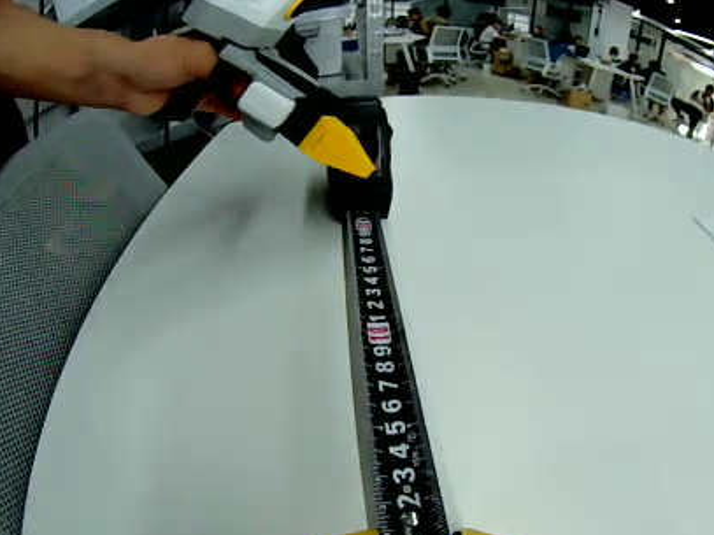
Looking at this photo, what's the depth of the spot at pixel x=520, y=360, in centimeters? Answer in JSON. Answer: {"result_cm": 16.5}
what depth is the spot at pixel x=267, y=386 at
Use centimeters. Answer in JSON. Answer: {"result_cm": 16.8}
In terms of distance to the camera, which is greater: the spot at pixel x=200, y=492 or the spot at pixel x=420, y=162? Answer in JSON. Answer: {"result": "spot at pixel x=420, y=162"}
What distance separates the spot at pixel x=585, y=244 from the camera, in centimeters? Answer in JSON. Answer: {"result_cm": 23.9}
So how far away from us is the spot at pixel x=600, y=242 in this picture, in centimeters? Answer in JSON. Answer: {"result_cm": 24.0}
